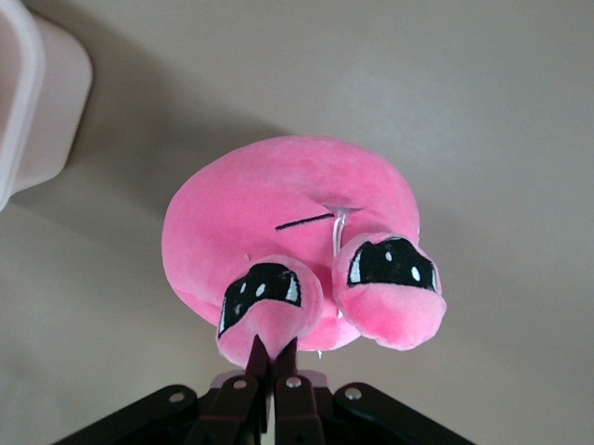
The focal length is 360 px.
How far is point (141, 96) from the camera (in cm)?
45.8
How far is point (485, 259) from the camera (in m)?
0.512
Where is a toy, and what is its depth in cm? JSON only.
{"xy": [291, 235], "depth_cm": 19.5}
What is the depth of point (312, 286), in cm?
16.5
